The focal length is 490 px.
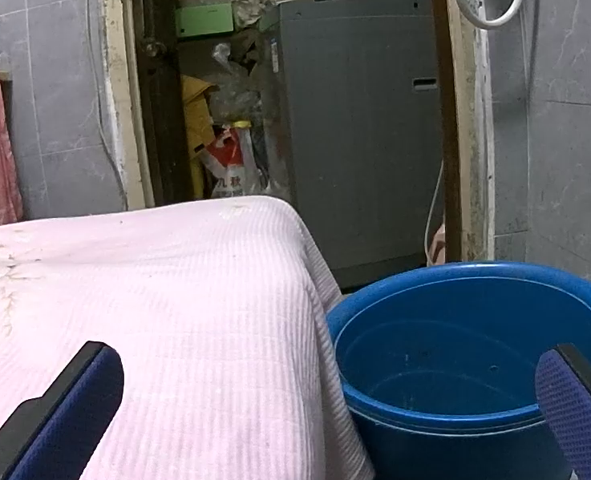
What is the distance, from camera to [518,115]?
0.962 m

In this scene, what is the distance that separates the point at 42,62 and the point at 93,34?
11.7 centimetres

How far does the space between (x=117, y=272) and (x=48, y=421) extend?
28.7cm

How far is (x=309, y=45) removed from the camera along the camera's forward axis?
123.1 centimetres

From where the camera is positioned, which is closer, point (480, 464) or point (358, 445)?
point (480, 464)

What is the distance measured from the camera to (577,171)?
32.11 inches

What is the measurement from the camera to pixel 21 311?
0.973ft

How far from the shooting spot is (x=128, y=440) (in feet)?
0.657

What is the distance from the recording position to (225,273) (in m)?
0.344

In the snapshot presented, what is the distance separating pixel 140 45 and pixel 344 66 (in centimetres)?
55.2

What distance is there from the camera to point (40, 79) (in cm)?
84.3

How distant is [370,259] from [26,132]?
99.3 centimetres

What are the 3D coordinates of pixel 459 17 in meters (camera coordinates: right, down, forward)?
(0.342, -0.466, 0.920)

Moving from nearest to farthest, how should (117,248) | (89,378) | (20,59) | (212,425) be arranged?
(89,378)
(212,425)
(117,248)
(20,59)

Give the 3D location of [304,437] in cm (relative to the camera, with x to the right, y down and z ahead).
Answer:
(0.4, 10.3, 24.2)

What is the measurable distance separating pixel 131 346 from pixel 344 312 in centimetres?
25.6

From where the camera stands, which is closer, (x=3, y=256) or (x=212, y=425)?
(x=212, y=425)

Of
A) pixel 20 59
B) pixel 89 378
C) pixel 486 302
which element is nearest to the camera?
pixel 89 378

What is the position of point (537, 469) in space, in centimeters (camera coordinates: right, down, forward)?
(18.2, 18.1, 31.6)

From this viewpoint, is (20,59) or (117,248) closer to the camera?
(117,248)

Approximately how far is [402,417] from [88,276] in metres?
0.246

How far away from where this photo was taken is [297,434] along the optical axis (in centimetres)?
23.9

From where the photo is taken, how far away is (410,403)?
1.809 feet
